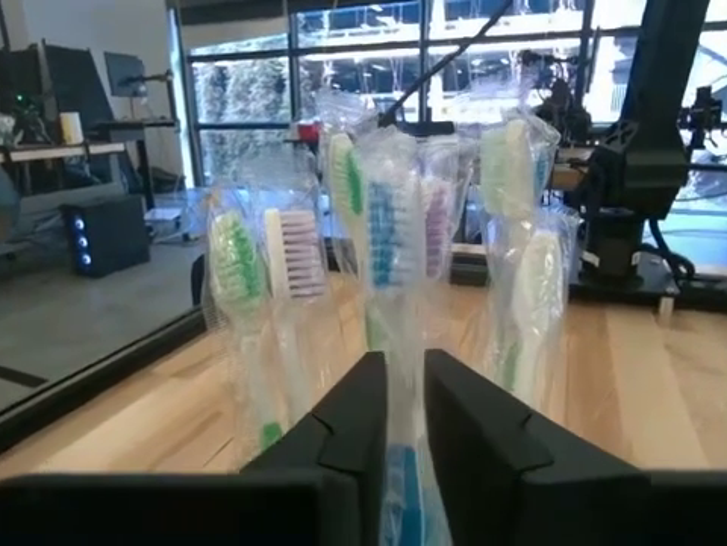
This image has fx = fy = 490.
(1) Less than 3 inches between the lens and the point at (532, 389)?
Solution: no
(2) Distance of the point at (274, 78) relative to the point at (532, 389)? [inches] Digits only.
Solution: 204.5
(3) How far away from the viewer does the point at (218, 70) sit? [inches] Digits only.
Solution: 197.1
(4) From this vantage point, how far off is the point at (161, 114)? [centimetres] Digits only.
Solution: 450.2
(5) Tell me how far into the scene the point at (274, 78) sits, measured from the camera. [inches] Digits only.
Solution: 191.1
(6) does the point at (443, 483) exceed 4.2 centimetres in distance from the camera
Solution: yes
